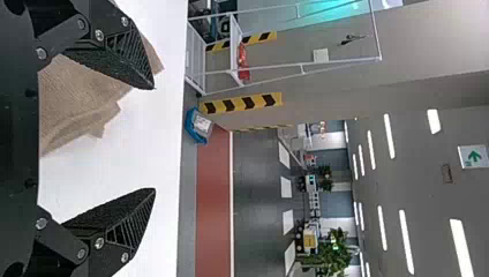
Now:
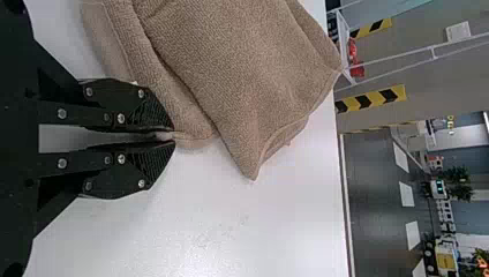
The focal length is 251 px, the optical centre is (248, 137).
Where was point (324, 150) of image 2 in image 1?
[151, 143]
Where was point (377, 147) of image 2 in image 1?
[265, 145]
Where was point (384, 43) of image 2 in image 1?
[269, 53]
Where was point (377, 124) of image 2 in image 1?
[260, 124]
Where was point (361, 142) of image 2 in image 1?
[250, 140]
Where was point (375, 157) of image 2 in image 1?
[261, 154]
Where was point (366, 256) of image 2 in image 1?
[245, 243]
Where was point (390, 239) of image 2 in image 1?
[268, 226]
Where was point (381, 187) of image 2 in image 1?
[264, 181]
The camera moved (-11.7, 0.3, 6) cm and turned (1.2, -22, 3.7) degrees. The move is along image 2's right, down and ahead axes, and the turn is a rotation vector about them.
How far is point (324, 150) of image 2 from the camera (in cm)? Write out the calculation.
In image 1: (151, 143)
Lens distortion: small
Corrected for the turn = (151, 143) rotated by (-1.2, 22, -3.7) degrees = (252, 151)
Disparity in x = 252 - 324 = -72 px
Pixels from centre = 252 - 248 = 4 px
Depth = (focal length × move right - pixels from centre × move ahead) / disparity = (251 × (-11.7) - 4 × 6) / (-72) = (-2936.7 - 24) / (-72) = -2960.7 / (-72) = 41.1 cm
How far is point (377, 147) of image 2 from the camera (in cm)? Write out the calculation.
In image 1: (265, 145)
Lens distortion: small
Corrected for the turn = (265, 145) rotated by (-1.2, 22, -3.7) degrees = (370, 147)
Disparity in x = 370 - 377 = -7 px, too small to triangulate
Estimated depth ≈ 406.3 cm
